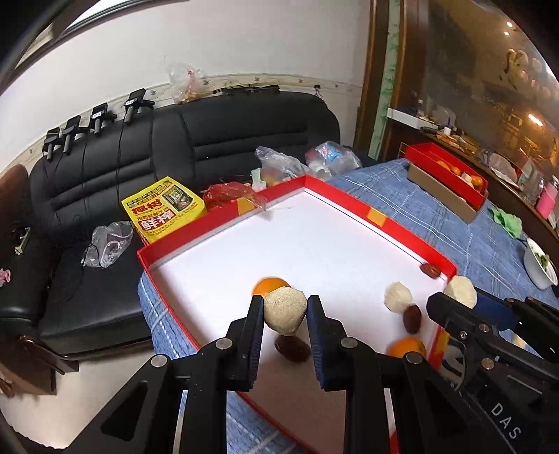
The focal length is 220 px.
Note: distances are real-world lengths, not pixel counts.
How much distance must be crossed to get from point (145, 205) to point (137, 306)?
0.354 meters

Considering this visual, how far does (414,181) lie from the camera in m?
0.431

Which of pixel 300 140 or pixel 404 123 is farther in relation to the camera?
pixel 300 140

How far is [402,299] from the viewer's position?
175mm

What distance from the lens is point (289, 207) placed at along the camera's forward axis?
288mm

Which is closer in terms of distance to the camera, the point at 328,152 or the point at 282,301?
the point at 282,301

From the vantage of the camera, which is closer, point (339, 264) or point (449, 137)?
point (339, 264)

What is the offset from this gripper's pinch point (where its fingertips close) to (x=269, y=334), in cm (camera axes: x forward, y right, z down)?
(2.8, -0.8, 3.3)

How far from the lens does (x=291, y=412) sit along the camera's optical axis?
0.117 meters

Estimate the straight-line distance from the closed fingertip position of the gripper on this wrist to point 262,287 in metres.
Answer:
0.030

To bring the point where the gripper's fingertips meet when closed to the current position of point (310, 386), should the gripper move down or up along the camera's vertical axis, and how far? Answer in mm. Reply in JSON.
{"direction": "down", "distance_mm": 66}

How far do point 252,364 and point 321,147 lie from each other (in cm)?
100.0

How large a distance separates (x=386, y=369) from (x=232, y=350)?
0.060 metres

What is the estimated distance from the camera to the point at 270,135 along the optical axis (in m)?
1.004

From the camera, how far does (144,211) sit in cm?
62.7

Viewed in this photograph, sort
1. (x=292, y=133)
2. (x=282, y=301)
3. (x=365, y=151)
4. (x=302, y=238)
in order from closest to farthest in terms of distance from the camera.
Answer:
(x=282, y=301), (x=302, y=238), (x=292, y=133), (x=365, y=151)

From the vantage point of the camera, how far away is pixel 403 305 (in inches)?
6.83

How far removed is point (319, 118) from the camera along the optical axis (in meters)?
1.068

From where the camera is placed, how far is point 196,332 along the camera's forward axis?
15.0cm

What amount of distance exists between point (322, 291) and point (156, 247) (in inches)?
6.36

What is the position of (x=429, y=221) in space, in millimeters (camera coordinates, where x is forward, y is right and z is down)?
(322, 272, -48)

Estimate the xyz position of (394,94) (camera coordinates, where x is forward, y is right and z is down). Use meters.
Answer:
(0.849, 0.638, -0.856)

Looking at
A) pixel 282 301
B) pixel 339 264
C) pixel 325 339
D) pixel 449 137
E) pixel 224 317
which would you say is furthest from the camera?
pixel 449 137

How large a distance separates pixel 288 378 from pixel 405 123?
1183 millimetres

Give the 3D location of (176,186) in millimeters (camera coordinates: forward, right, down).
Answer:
(708, -385, -227)

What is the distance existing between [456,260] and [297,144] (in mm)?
1026

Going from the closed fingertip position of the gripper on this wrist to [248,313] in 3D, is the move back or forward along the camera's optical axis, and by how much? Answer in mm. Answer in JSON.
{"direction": "back", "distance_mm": 31}
